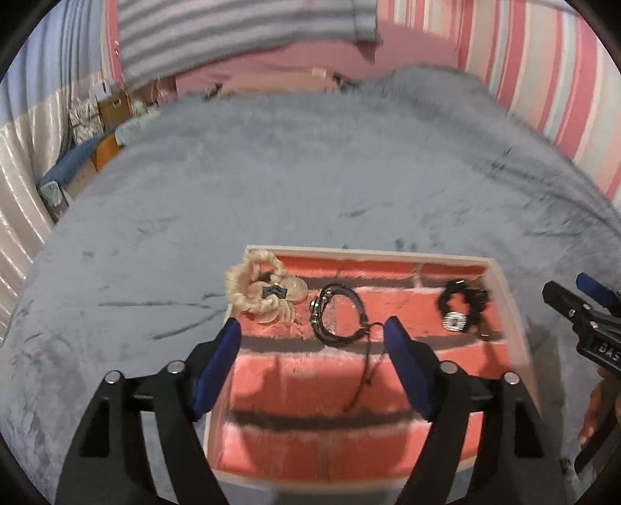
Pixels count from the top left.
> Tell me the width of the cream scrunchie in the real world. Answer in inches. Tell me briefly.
The estimated width of the cream scrunchie is 3.2 in.
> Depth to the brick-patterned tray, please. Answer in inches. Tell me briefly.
Measured from the camera, the brick-patterned tray is 6.6 in away.
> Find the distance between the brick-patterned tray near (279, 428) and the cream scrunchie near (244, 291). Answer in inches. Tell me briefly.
From the brick-patterned tray near (279, 428) to the cream scrunchie near (244, 291) it is 5.3 in.
